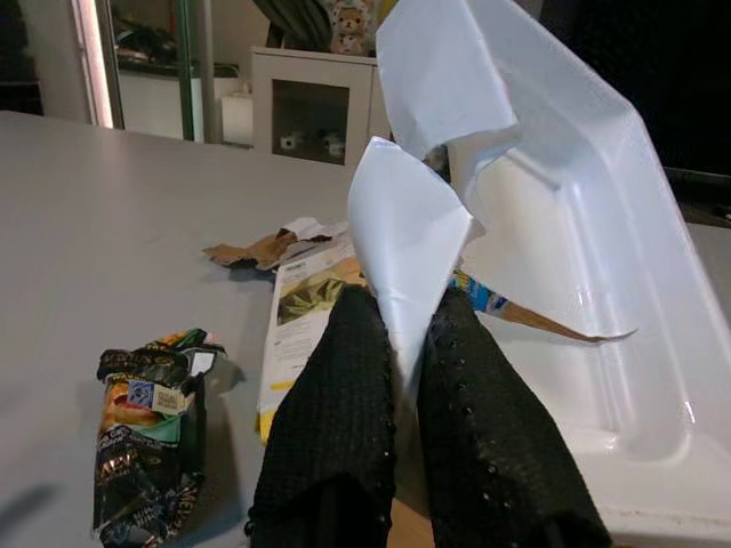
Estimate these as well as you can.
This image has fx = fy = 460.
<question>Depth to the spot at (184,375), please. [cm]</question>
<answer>About 25.2 centimetres.</answer>
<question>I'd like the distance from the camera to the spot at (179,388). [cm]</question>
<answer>About 24.4 centimetres.</answer>
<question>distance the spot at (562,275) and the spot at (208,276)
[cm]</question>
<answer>About 29.3 centimetres.</answer>
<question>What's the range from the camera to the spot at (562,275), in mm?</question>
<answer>About 190 millimetres.</answer>
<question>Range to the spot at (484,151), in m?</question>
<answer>About 0.099 metres.</answer>
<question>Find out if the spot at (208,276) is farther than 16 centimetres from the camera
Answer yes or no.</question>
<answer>Yes.</answer>
